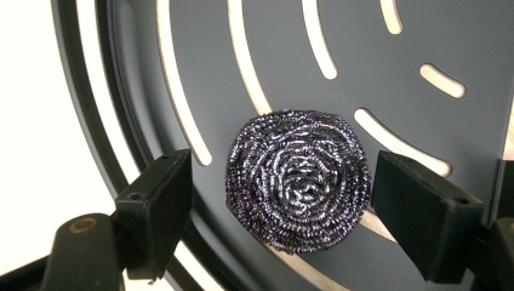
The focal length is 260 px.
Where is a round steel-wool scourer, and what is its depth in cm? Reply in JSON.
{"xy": [297, 183], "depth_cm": 10.2}
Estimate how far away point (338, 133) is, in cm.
10.4
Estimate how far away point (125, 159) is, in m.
0.149
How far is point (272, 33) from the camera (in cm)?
14.3
